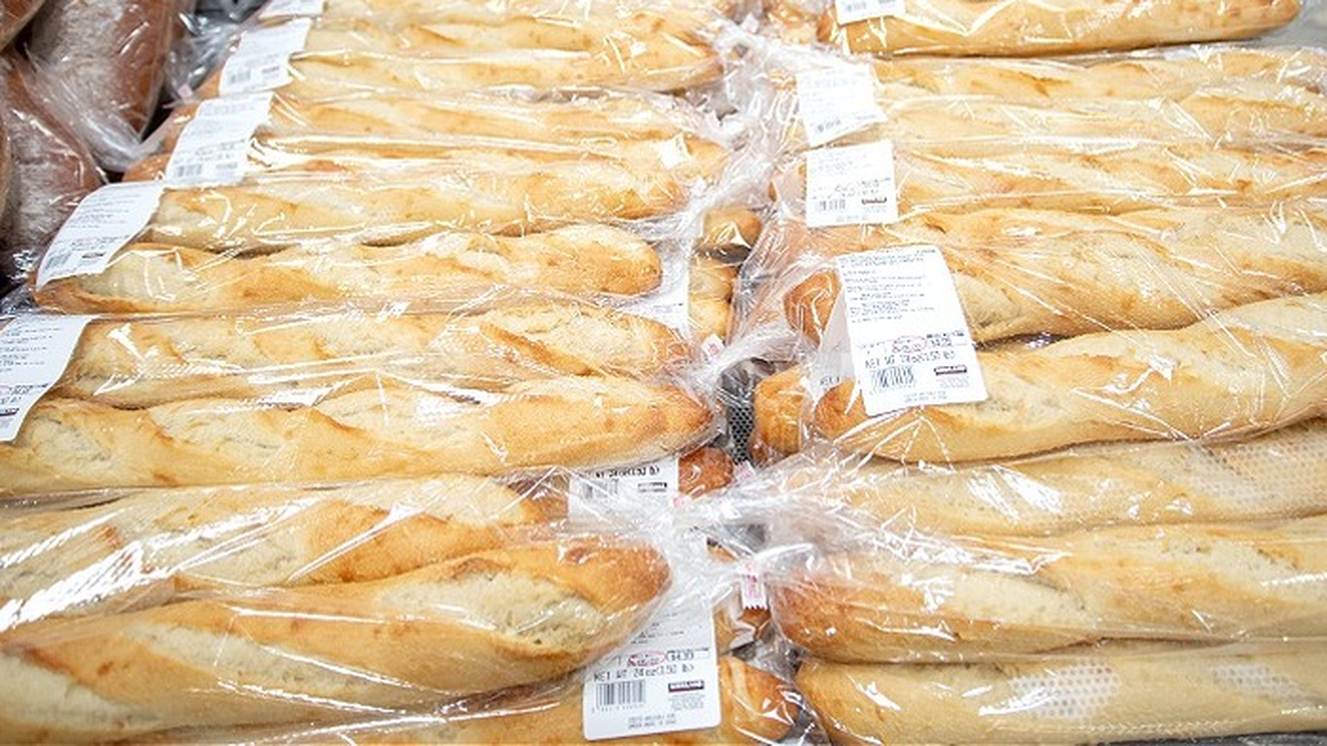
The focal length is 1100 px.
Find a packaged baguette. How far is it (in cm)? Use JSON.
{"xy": [1115, 173], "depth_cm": 85.5}
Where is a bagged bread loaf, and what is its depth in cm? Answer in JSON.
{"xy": [361, 350], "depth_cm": 75.5}
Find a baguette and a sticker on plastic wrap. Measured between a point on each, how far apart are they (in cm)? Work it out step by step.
Baguette: at (1162, 259), depth: about 75.2 cm
Sticker on plastic wrap: at (906, 331), depth: about 69.7 cm
Offset in the image plane: about 19.0 cm
Depth offset = 75.2 - 69.7 = 5.5 cm
Distance = sqrt(offset in the image plane^2 + depth offset^2) = sqrt(19.0^2 + 5.5^2) = 19.8 cm
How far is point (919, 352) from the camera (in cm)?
68.7
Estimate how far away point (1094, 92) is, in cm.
95.7
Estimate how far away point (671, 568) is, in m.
0.664
